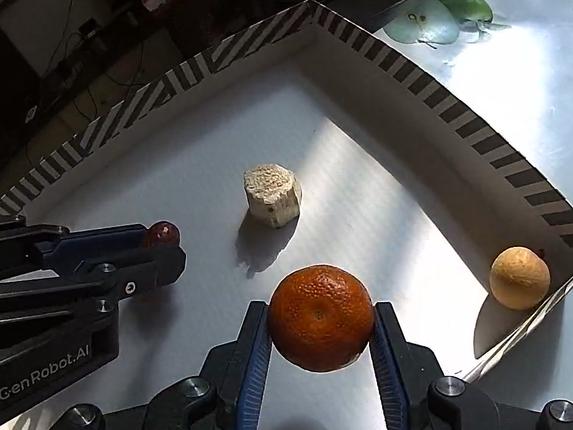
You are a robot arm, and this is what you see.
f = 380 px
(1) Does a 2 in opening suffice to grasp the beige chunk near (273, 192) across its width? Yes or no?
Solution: Yes
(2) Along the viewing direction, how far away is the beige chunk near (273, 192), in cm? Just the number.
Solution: 17.7
